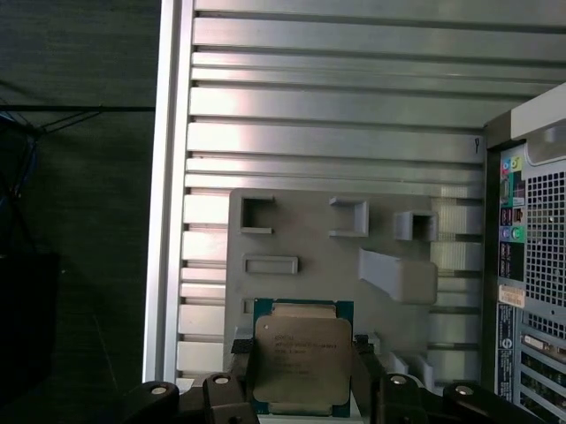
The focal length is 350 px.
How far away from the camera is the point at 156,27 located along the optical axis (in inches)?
50.25

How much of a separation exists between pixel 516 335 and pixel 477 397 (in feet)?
1.068

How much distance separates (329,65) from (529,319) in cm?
32.7

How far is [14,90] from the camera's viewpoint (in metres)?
1.265

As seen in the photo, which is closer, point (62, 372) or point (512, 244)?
point (512, 244)

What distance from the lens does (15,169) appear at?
1.178 m

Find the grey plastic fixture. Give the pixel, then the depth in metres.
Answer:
[301,237], 0.377 metres

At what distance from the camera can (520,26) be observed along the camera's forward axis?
15.55 inches

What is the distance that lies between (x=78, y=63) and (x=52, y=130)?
300 mm

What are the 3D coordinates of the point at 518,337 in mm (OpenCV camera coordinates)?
(244, 126, 357)

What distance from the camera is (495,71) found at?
392mm

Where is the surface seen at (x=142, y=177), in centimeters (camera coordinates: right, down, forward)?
(-49.4, -13.8, 124.8)

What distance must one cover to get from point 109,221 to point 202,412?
1278 millimetres

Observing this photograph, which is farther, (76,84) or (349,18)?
(76,84)

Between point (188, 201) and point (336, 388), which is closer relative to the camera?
point (336, 388)

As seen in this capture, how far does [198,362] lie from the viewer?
0.379 metres

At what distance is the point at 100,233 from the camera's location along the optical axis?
4.045 ft

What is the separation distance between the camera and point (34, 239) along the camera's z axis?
1.229 metres
